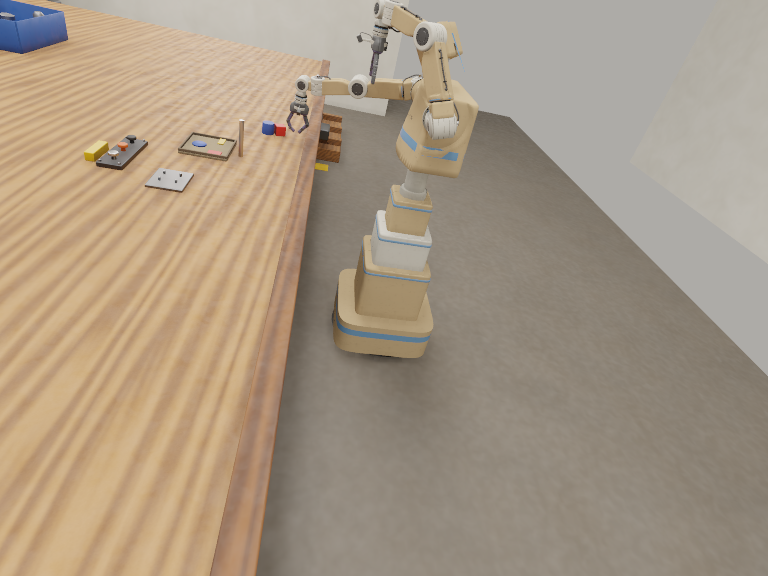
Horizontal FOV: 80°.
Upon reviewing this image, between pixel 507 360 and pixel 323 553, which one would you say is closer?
pixel 323 553

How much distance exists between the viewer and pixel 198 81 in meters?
2.79

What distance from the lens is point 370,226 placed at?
3510 mm

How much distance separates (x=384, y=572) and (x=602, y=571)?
840 mm

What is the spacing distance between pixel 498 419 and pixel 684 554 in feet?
2.86

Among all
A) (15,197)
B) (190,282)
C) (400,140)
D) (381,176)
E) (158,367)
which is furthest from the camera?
(381,176)

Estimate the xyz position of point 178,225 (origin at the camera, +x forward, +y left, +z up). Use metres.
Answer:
(1.478, 0.669, 0.203)

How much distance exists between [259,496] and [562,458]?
1.70m

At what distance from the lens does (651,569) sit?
1.75m

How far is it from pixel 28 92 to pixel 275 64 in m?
1.91

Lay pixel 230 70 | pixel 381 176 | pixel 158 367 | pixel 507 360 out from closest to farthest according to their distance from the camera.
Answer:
1. pixel 158 367
2. pixel 507 360
3. pixel 230 70
4. pixel 381 176

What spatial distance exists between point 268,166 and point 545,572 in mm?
1949

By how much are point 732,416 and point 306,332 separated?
8.084 feet

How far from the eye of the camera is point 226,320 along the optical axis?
3.851 feet

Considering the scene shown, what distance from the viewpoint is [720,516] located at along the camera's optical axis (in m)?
2.02

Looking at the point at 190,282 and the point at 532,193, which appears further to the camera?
the point at 532,193

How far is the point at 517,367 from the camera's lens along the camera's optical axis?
254.1cm

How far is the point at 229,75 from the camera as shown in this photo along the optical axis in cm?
305.3

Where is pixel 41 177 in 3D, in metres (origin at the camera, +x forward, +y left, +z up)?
(1.534, 1.157, 0.373)

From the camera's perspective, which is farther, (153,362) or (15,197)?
(15,197)

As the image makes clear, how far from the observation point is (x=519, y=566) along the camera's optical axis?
1.65 m

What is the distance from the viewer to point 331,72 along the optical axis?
5.76 m

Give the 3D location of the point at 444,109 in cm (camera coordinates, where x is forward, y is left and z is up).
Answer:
(158.9, -21.2, 62.5)
